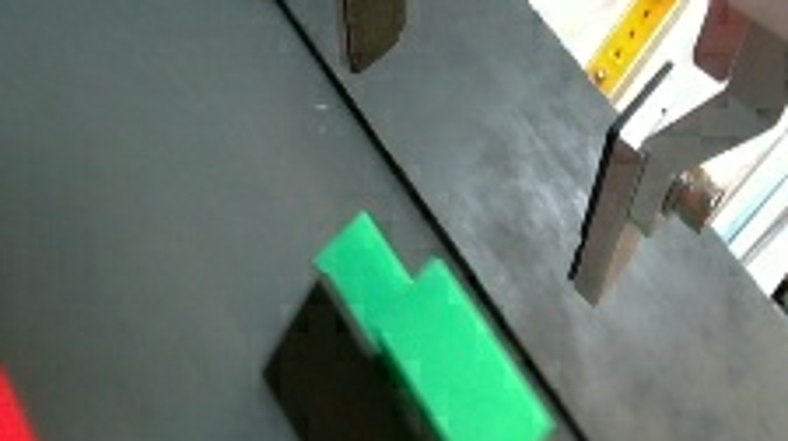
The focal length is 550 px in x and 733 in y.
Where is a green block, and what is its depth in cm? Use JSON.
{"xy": [453, 365], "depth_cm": 19.0}
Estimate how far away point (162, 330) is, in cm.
22.3
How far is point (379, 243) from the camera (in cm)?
25.9
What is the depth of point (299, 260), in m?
0.314
